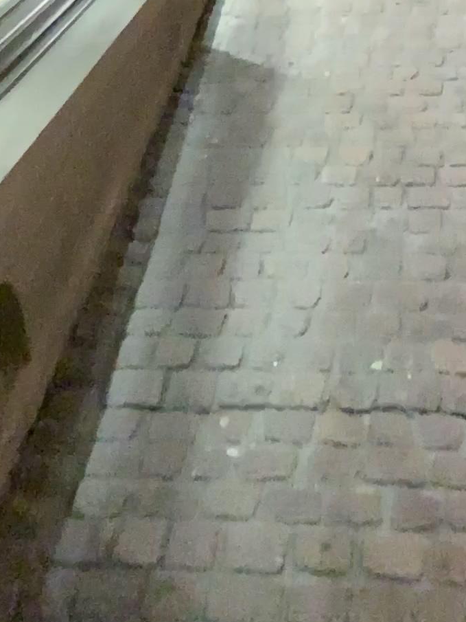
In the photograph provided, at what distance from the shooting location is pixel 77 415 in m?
2.07

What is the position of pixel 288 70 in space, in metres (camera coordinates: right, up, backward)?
(0.17, 0.71, -3.29)

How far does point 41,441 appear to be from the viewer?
2019mm

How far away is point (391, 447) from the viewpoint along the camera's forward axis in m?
1.90

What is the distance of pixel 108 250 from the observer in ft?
8.36

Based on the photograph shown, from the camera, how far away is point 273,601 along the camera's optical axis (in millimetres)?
1633

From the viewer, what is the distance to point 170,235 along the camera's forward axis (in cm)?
257

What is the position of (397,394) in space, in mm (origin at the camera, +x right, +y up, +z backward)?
(303, -155, -2013)

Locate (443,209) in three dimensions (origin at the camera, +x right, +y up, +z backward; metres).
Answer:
(0.49, 0.24, -2.55)

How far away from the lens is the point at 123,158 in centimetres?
276

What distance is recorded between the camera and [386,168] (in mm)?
2736

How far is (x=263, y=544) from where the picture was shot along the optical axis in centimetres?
174
